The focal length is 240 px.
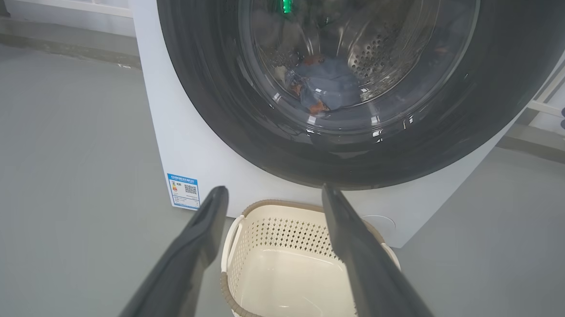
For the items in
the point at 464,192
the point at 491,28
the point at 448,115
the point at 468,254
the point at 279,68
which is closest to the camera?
the point at 491,28

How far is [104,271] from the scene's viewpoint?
1.489ft

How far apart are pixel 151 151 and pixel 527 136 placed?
1.60 meters

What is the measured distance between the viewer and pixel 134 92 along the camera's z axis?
922mm

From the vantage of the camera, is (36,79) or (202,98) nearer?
(202,98)

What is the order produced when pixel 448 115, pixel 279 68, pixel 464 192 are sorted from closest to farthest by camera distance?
pixel 448 115 → pixel 279 68 → pixel 464 192

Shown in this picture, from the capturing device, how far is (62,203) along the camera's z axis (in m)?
0.54

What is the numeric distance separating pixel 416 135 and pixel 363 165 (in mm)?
89

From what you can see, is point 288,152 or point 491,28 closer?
point 491,28

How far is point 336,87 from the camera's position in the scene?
0.44m

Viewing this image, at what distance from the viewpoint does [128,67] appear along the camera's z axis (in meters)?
1.07

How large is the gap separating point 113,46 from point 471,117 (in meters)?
1.30

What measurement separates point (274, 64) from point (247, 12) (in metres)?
0.12

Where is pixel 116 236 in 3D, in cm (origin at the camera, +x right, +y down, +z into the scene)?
(-36.2, 17.0, 51.0)

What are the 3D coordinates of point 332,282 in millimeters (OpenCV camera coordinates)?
(110, 272, 524)

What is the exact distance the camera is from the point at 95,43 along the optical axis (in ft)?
3.28

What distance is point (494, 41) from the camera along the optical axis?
10.07 inches

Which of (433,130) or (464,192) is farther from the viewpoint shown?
(464,192)

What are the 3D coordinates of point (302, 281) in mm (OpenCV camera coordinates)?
(44, 266, 516)

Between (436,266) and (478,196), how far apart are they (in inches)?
15.61

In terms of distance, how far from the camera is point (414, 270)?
560 millimetres

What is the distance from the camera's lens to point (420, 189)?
45.5 centimetres

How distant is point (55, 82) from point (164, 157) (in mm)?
857
